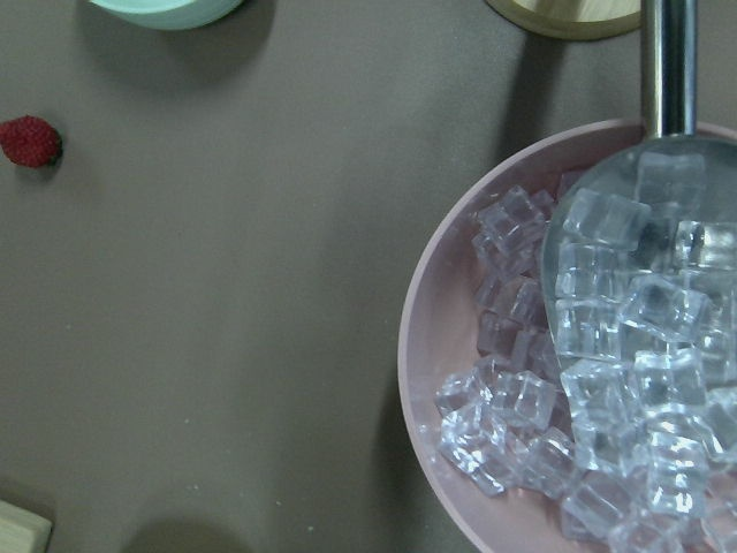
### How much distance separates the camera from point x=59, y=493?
32.7 cm.

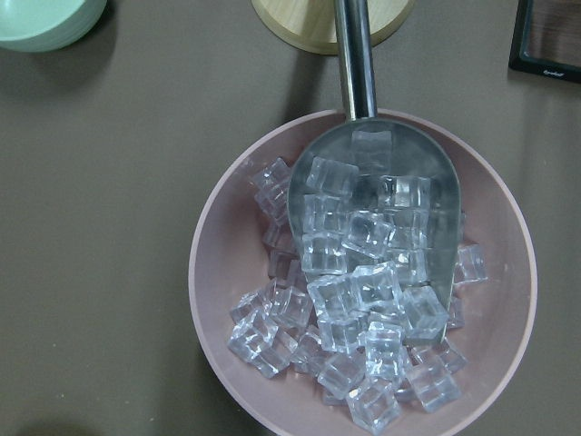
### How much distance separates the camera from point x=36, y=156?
34.9 cm.

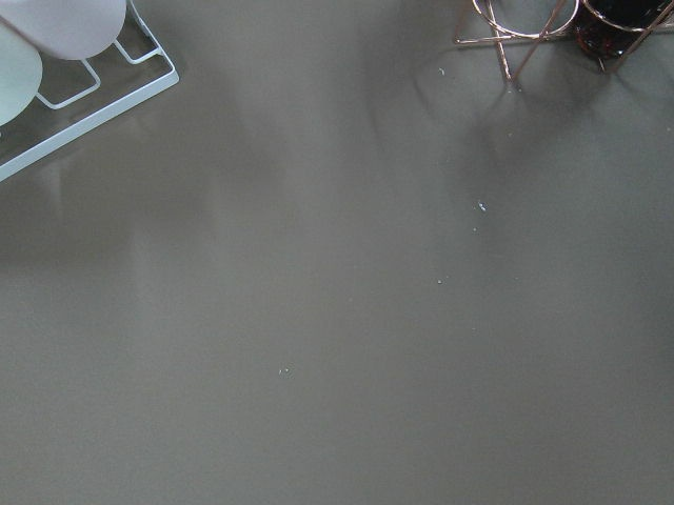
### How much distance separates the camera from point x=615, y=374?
36.1 cm.

